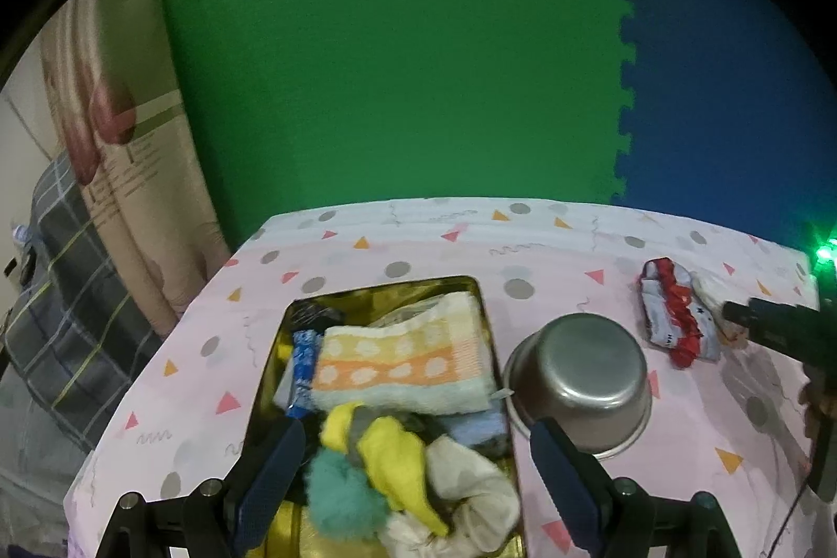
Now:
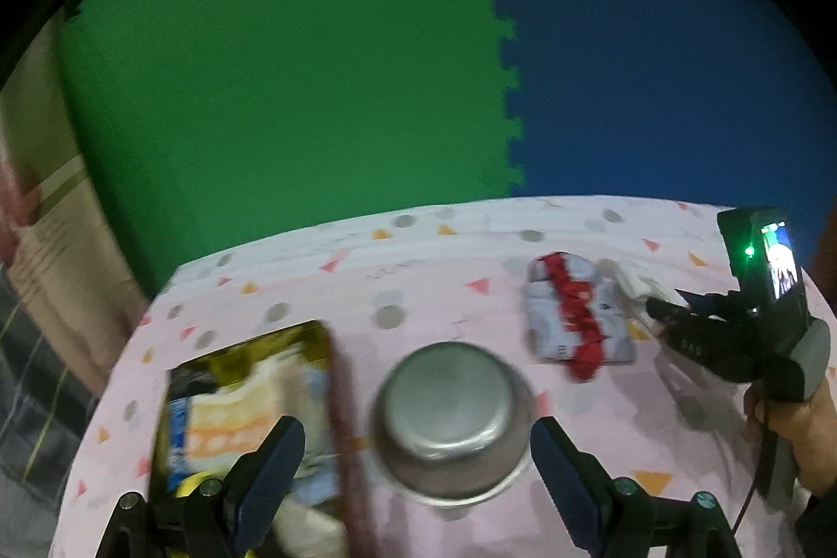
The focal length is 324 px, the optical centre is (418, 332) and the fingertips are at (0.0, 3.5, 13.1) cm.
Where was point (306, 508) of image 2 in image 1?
[467, 447]
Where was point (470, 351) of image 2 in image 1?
[610, 323]
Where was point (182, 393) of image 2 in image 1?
[306, 326]
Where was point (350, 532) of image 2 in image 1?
[515, 471]
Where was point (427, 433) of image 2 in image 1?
[577, 385]
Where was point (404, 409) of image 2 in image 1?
[557, 363]
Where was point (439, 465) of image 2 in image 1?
[582, 416]
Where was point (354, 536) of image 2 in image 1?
[516, 475]
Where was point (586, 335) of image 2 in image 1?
[687, 329]
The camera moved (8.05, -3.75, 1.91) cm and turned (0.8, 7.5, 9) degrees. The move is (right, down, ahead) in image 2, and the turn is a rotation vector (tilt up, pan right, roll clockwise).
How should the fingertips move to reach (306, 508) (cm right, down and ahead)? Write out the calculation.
In image 1: (467, 447)
Lens distortion: too large to triangulate
Depth ~ 16.1 cm
Right of the camera ~ -6.5 cm
Down from the camera ~ 10.3 cm
Offset = (right, down, depth) - fingertips = (-6.5, 10.3, 16.1) - (0.0, 3.5, 13.1) = (-6.5, 6.8, 3.0) cm
Between the fingers? no
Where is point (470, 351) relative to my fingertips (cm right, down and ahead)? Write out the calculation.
In image 1: (610, 323)
Lens distortion: too large to triangulate
Depth ~ 22.2 cm
Right of the camera = (x - centre x) * depth / focal length = (470 - 418) * 22.2 / 324 = 3.6 cm
Down from the camera = (y - centre y) * depth / focal length = (351 - 332) * 22.2 / 324 = 1.3 cm
Offset = (right, down, depth) - fingertips = (3.6, 1.3, 22.2) - (0.0, 3.5, 13.1) = (3.6, -2.2, 9.1) cm
Between the fingers? no
